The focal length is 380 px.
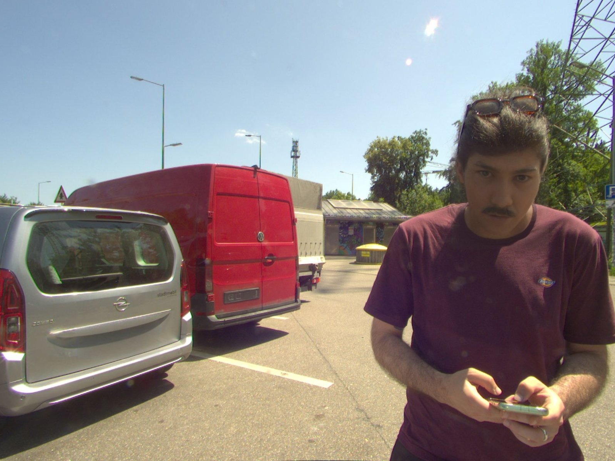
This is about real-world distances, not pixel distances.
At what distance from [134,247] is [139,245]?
0.09 metres

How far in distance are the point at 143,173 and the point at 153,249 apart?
275cm

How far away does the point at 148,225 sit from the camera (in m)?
3.74

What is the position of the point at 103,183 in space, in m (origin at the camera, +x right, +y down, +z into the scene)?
(-3.79, -0.81, 6.84)

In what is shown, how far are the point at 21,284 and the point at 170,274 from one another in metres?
1.24

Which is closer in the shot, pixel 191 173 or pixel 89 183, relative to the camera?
pixel 191 173

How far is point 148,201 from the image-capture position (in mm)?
5785

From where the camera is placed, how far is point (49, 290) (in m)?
2.94

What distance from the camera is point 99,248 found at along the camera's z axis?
327cm

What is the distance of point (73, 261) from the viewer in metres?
3.09

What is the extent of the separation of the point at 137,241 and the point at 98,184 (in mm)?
4131

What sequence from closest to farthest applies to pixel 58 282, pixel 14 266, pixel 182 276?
pixel 14 266, pixel 58 282, pixel 182 276

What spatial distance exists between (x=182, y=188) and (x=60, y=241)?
218 cm

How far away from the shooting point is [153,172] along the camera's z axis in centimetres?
584

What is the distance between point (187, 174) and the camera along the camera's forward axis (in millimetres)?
5302

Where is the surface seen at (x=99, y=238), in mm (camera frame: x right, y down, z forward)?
(-1857, 66, 3284)

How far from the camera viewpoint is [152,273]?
11.8 feet

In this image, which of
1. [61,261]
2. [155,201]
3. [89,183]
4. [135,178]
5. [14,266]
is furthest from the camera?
[89,183]

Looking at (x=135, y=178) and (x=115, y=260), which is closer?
(x=115, y=260)

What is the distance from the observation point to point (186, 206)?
521 centimetres

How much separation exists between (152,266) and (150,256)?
0.60 m

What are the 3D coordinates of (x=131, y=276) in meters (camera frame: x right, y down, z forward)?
(-1.63, 0.39, 3.36)

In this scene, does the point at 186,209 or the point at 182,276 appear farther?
the point at 186,209
